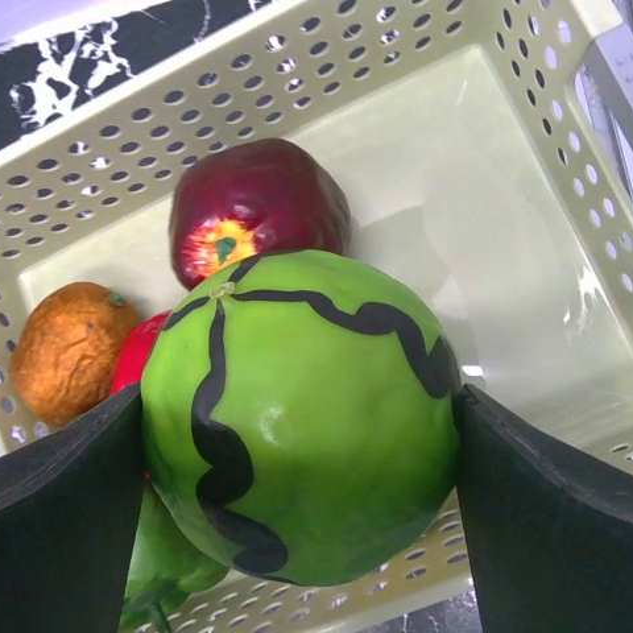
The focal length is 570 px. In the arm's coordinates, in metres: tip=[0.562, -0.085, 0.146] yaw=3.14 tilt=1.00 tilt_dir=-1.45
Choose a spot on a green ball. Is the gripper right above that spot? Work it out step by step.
Green ball: pixel (305, 410)
Where the gripper would land: (303, 395)
Gap right in the image ≈ 0.009 m
Gap up in the image ≈ -0.003 m
Image right, in the arm's axes = (cos(yaw), sin(yaw)) = (cos(3.14), sin(3.14)) = (-1.000, 0.002)
Image up, in the arm's axes = (-sin(yaw), cos(yaw)) = (-0.002, -1.000)
Move = gap right · image right + gap up · image up = 0.009 · (-1.000, 0.002) + (-0.003) · (-0.002, -1.000) = (-0.009, 0.003) m
Target = tip + move = (0.562, -0.085) + (-0.009, 0.003) = (0.553, -0.082) m
Length of the move = √((-0.009)² + 0.003²) = 0.009 m
Lined up (within 0.02 m)? 0.009 < 0.02, so yes
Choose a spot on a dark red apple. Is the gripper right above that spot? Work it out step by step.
Dark red apple: pixel (259, 203)
Where the gripper would land: (303, 395)
Gap right in the image ≈ -0.023 m
Gap up in the image ≈ 0.066 m
Image right, in the arm's axes = (cos(yaw), sin(yaw)) = (cos(3.14), sin(3.14)) = (-1.000, 0.002)
Image up, in the arm's axes = (-sin(yaw), cos(yaw)) = (-0.002, -1.000)
Move = gap right · image right + gap up · image up = -0.023 · (-1.000, 0.002) + 0.066 · (-0.002, -1.000) = (0.023, -0.066) m
Target = tip + move = (0.562, -0.085) + (0.023, -0.066) = (0.585, -0.151) m
Length of the move = √(0.023² + (-0.066)²) = 0.070 m
Lined up (within 0.02 m)? 0.070 ≥ 0.02, so no
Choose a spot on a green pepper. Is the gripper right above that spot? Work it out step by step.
Green pepper: pixel (161, 569)
Where the gripper would land: (303, 395)
Gap right in the image ≈ -0.068 m
Gap up in the image ≈ -0.066 m
Image right, in the arm's axes = (cos(yaw), sin(yaw)) = (cos(3.14), sin(3.14)) = (-1.000, 0.002)
Image up, in the arm's axes = (-sin(yaw), cos(yaw)) = (-0.002, -1.000)
Move = gap right · image right + gap up · image up = -0.068 · (-1.000, 0.002) + (-0.066) · (-0.002, -1.000) = (0.068, 0.066) m
Target = tip + move = (0.562, -0.085) + (0.068, 0.066) = (0.630, -0.019) m
Length of the move = √(0.068² + 0.066²) = 0.095 m
Lined up (within 0.02 m)? 0.095 ≥ 0.02, so no
